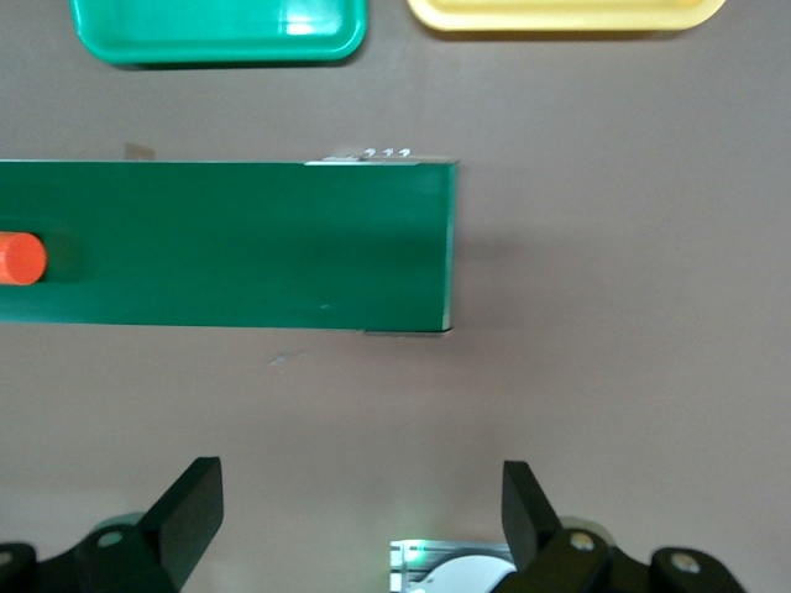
How far left or right should I steer the arm to line up with the yellow tray located at <496, 19> (inches)? Leave out the unit. Positive means right. -> 3.8
How far is it, along the gripper's heading, from the fingertips to the orange-capped button located at <22, 253> (inches)? Leave out the unit. -> 10.0
how far is the orange-capped button located at <22, 253> off the gripper centerline, left or right (inches)? Leave out the unit. Positive means right. -> -12.1
